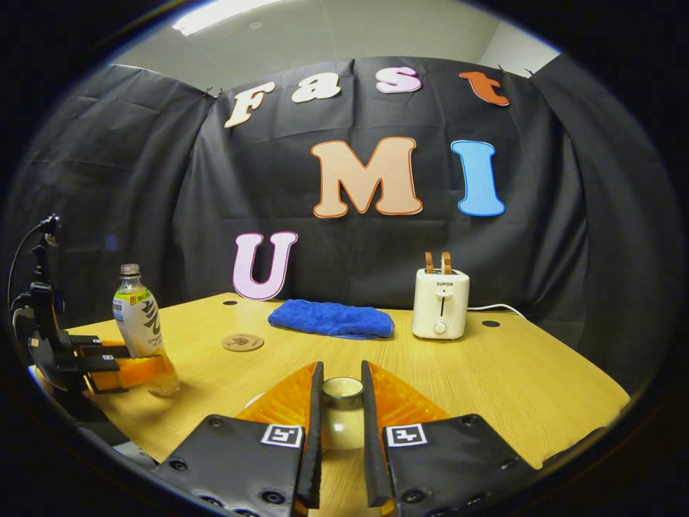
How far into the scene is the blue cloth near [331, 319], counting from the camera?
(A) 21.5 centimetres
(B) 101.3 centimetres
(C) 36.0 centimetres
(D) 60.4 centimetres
(D)
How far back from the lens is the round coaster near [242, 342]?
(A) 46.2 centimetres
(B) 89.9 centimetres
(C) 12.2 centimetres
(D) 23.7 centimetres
(A)
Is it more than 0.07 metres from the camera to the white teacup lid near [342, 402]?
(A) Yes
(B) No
(A)
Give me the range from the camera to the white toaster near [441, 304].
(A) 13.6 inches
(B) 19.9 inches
(B)
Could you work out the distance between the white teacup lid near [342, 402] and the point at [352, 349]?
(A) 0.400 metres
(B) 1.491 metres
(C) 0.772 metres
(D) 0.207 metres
(A)
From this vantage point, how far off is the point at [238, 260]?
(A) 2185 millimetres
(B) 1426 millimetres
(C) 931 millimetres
(C)
